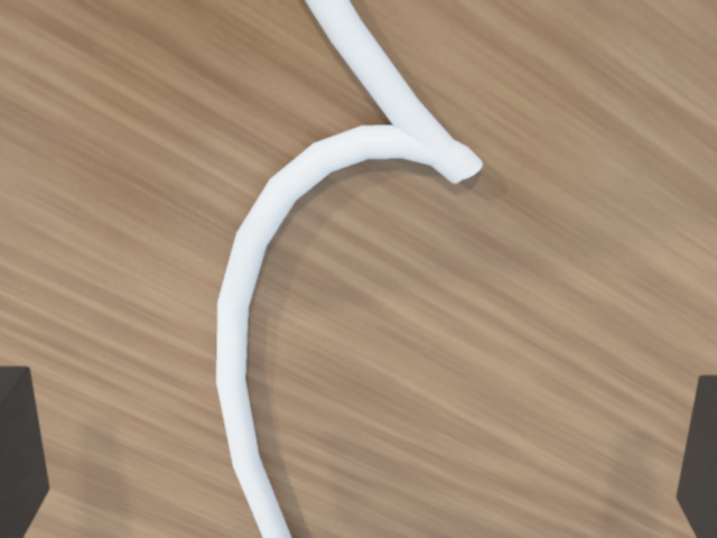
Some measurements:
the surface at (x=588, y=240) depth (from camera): 17 centimetres.
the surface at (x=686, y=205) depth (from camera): 17 centimetres.
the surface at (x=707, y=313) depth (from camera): 18 centimetres.
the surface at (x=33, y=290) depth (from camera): 17 centimetres.
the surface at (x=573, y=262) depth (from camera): 17 centimetres.
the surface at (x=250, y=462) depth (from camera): 19 centimetres.
